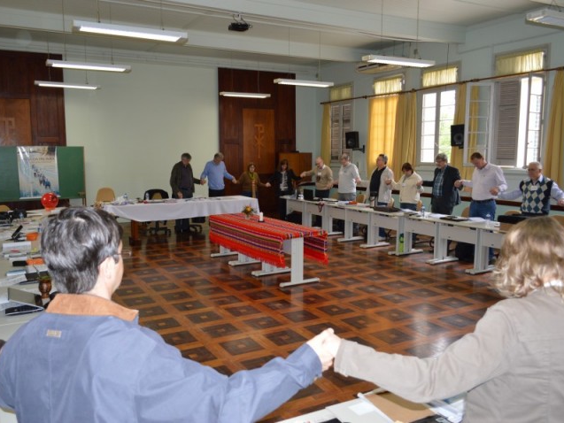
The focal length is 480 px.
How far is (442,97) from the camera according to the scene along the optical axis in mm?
9436

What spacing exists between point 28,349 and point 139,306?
4234 mm

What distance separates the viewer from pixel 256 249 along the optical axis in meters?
6.18

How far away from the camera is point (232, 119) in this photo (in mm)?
12131

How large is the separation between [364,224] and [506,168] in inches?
101

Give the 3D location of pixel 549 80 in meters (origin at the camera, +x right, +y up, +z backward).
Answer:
(4.16, 2.05, -7.61)

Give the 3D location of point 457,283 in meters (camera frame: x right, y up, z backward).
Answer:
(2.20, -0.91, -6.13)

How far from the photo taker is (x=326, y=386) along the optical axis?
343 centimetres

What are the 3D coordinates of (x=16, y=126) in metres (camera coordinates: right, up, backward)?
(-5.43, 1.73, -9.67)

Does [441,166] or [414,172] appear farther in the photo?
[414,172]

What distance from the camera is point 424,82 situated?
9709 millimetres

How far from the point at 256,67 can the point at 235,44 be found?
9.54 ft

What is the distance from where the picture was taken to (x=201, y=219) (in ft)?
36.0

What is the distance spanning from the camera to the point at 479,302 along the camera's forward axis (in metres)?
5.39

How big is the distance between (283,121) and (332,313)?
8.64 meters

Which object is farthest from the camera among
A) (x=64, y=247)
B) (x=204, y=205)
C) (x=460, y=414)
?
(x=204, y=205)

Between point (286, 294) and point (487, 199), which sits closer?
point (286, 294)

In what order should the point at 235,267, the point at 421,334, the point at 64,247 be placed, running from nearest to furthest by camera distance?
the point at 64,247, the point at 421,334, the point at 235,267

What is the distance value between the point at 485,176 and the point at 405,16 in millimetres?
3076

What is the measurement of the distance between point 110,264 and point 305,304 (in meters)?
4.22

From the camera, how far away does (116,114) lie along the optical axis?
422 inches

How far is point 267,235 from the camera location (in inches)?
231
